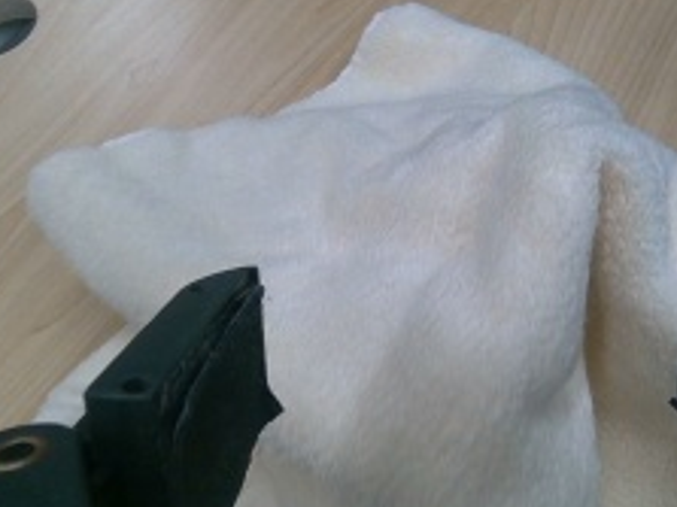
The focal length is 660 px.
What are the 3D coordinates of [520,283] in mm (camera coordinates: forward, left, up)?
(142, -40, -7)

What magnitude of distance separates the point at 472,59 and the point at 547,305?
157 millimetres

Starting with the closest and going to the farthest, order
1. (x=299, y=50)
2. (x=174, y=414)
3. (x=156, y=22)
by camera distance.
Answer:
(x=174, y=414)
(x=299, y=50)
(x=156, y=22)

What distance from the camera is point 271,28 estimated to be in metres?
0.345

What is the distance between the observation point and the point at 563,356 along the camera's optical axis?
0.462 feet

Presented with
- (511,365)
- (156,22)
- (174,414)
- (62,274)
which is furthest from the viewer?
(156,22)

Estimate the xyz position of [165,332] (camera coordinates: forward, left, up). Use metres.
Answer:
(0.083, 0.021, -0.010)

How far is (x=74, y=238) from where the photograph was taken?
0.237 m

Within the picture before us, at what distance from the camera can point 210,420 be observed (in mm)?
82

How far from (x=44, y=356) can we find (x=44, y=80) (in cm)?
15.2

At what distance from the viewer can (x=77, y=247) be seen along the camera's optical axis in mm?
237

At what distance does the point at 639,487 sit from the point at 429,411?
0.076m

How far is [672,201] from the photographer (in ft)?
0.493

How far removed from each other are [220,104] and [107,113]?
0.180 feet

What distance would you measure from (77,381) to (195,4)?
20.8 cm

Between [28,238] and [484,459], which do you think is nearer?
[484,459]

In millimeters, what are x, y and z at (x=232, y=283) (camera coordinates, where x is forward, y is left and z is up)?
(96, 15, -4)

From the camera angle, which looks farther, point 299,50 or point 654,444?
point 299,50

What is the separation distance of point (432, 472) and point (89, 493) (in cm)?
9.9

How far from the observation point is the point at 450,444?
0.474 feet

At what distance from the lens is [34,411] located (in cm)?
26.2

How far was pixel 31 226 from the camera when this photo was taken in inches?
12.01

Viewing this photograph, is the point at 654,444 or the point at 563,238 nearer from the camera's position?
the point at 563,238
